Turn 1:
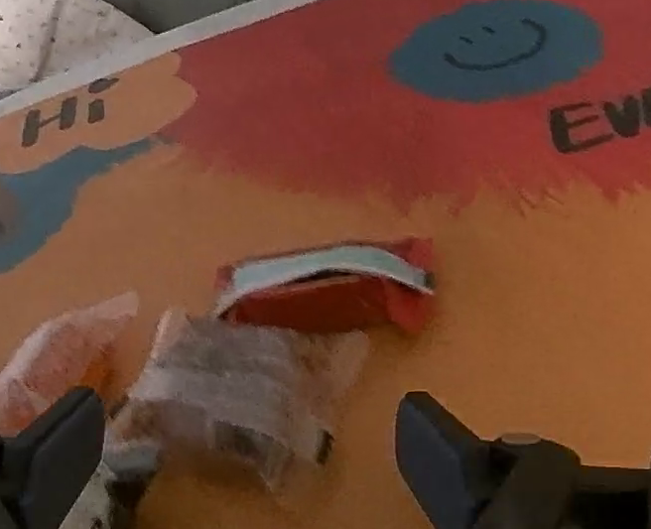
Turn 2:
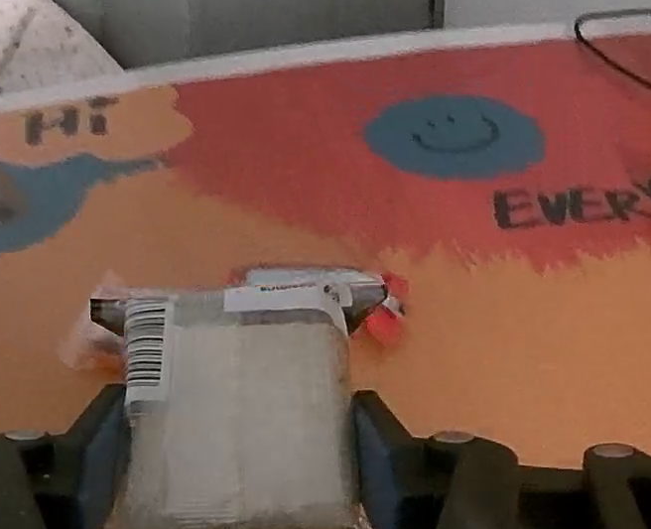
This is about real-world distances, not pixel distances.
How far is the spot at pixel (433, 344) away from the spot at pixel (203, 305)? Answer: 13.9 centimeters
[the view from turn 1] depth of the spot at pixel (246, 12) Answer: 40.8 centimeters
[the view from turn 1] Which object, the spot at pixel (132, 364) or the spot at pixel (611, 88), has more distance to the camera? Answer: The spot at pixel (611, 88)
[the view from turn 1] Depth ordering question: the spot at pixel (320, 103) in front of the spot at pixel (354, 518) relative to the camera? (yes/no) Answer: No
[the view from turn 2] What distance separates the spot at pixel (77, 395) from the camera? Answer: 25.0 centimeters
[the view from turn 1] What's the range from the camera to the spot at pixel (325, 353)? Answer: 20.1 centimeters
